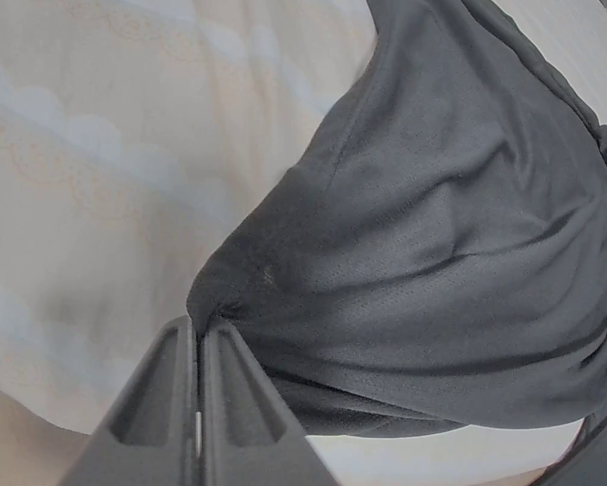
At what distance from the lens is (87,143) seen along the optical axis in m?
0.09

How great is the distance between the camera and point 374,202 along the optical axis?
130mm

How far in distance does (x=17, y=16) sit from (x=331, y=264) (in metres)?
0.18

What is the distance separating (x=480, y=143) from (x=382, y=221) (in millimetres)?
88

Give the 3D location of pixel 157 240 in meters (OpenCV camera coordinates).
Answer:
(-0.052, 0.001, 0.107)

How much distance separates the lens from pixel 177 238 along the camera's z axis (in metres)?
0.11

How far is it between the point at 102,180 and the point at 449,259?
15.2cm

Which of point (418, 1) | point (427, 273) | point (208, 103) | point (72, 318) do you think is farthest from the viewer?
point (418, 1)

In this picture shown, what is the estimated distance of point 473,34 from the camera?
0.20m

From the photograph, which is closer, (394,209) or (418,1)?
(394,209)

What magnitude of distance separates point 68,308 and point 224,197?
2.86 inches

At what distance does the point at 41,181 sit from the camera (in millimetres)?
86

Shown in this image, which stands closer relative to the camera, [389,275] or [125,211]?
[125,211]

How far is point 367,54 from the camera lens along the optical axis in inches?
6.38

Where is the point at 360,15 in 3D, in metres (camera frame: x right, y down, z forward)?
(0.044, -0.132, 0.163)

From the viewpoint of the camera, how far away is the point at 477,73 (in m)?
0.20

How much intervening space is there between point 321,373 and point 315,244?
0.05m

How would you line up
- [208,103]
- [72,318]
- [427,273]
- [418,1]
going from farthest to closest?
[418,1] > [427,273] > [208,103] > [72,318]

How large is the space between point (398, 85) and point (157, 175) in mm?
130

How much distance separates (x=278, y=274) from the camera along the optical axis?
11.7 cm

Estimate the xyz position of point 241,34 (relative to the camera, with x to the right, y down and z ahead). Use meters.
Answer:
(-0.024, -0.099, 0.127)

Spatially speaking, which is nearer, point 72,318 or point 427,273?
point 72,318

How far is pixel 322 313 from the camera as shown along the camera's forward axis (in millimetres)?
121
